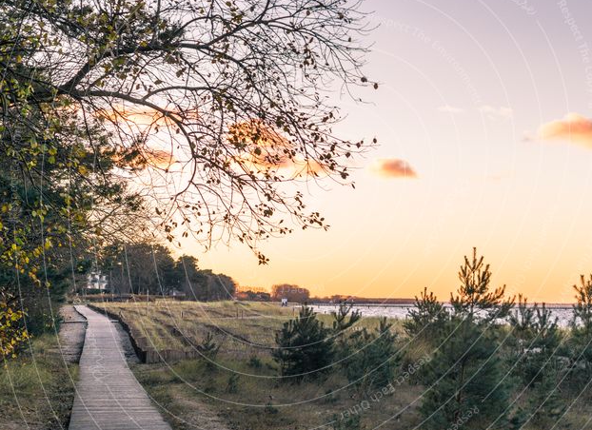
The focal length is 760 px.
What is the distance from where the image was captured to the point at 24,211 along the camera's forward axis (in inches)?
371

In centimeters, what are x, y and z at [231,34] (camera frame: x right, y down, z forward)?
(-86, -241, 1026)

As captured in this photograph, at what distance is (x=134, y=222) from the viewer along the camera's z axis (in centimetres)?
1341

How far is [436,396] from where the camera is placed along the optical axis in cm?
1172

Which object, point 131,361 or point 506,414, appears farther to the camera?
point 131,361

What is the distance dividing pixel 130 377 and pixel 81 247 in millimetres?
5032

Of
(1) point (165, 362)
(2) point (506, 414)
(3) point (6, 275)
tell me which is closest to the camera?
(2) point (506, 414)

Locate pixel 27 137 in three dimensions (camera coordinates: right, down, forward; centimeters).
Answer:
(-289, -83, 829)

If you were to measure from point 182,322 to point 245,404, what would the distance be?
79.9 feet

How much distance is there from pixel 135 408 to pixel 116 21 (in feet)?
28.1

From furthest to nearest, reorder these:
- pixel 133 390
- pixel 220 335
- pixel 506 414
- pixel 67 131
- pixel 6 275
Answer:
pixel 220 335, pixel 133 390, pixel 6 275, pixel 506 414, pixel 67 131

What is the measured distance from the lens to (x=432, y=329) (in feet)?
64.5

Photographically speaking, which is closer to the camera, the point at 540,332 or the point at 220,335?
the point at 540,332

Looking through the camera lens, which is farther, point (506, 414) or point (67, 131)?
point (506, 414)

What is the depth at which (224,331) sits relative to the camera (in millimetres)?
31512

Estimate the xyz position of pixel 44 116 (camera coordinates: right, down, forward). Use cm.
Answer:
(-278, -109, 854)

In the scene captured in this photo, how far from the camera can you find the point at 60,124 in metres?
8.62

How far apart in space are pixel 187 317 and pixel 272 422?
3152 centimetres

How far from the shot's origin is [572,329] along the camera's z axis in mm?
18023

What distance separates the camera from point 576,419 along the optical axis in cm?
1457

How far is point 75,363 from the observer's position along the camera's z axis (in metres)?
22.5

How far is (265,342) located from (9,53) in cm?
2002

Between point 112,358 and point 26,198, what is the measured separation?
593 inches
